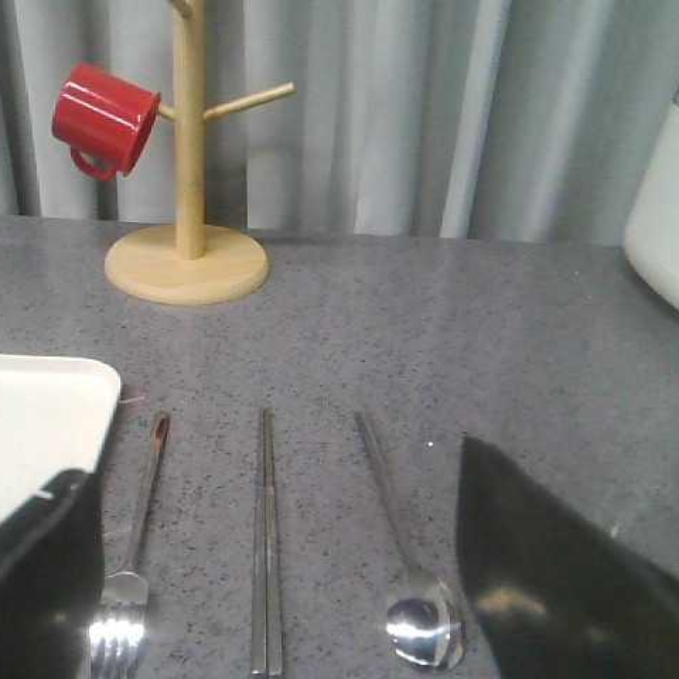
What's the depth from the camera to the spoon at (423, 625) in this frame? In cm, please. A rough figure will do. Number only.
33
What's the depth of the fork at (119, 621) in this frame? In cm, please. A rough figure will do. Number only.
33
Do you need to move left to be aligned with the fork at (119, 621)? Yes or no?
yes
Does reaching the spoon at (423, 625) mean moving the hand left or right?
right
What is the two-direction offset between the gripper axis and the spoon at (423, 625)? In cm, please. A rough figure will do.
7 right and 18 down
